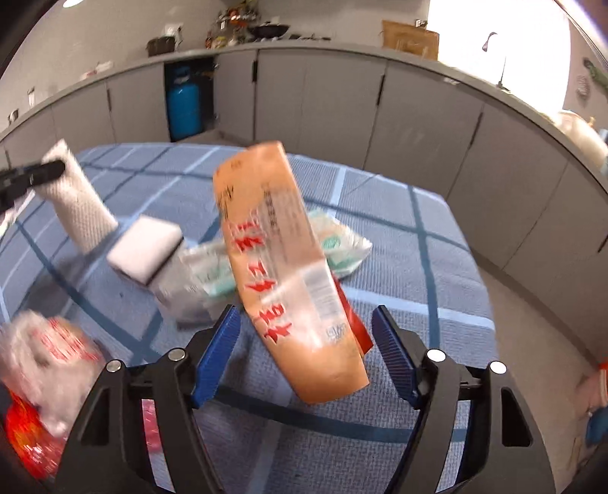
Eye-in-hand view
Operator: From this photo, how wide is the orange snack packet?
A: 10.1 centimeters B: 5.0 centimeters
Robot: B
